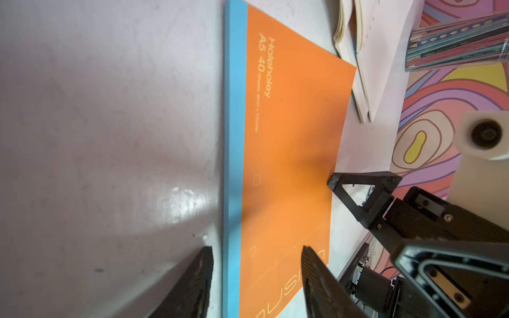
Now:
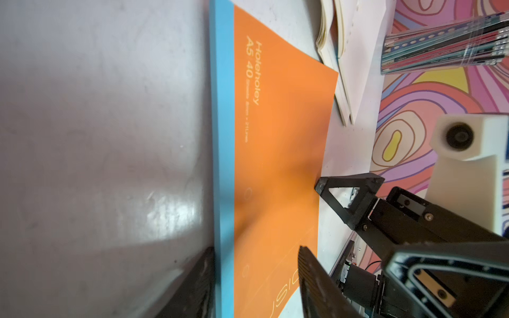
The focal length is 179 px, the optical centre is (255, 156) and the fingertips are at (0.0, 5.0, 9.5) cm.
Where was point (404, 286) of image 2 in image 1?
[415, 282]
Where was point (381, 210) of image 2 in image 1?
[398, 210]
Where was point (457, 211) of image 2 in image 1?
[478, 212]
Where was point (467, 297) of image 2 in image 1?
[484, 299]
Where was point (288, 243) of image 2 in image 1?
[298, 235]
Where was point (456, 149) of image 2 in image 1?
[482, 147]
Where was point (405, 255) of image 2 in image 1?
[416, 250]
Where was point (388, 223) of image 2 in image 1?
[404, 223]
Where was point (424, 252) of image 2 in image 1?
[437, 247]
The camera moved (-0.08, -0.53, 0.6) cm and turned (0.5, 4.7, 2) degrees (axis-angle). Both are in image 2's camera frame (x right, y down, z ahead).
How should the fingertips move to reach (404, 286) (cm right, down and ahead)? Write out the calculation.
Match in image 1: (415, 282)
Lens distortion: small
Corrected for the turn = (415, 282) rotated by (-0.5, -4.7, -2) degrees = (395, 271)
Shift in y = 271 − 286 = -15 px
Pixels from centre = 271 − 156 = 115 px
Depth = (focal length × move down − pixels from centre × move ahead) ÷ shift = (179 × (-0.53) − 115 × 0.6) ÷ (-15) = (-94.87 − 69) ÷ (-15) = -163.87 ÷ (-15) = 10.9 cm
Right of the camera ≈ 9.1 cm
Down from the camera ≈ 7.5 cm
Offset = (right, down, depth) − fingertips = (9.1, 7.5, 10.9) − (0.0, 5.0, 9.5) = (9.1, 2.5, 1.4) cm
Between the fingers? no
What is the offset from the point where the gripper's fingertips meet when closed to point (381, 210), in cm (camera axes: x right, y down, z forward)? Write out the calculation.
Match in image 1: (398, 210)
Lens distortion: small
Corrected for the turn = (398, 210) rotated by (-0.5, -4.7, -2) degrees = (377, 204)
Shift in y = 204 − 210 = -6 px, too small to triangulate
Depth by eye ≈ 19.8 cm
Right of the camera ≈ 14.0 cm
Down from the camera ≈ 5.6 cm
Offset = (right, down, depth) − fingertips = (14.0, 5.6, 19.8) − (0.0, 5.0, 9.5) = (14.0, 0.6, 10.3) cm
Between the fingers? no
